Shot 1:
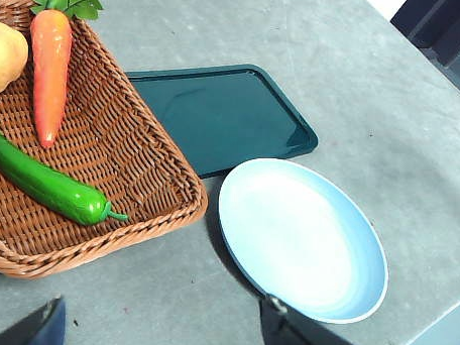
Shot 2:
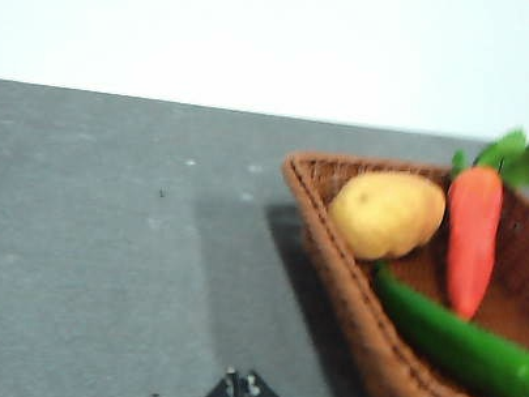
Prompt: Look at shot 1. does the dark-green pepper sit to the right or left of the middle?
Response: left

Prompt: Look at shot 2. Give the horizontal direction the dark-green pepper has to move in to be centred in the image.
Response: left

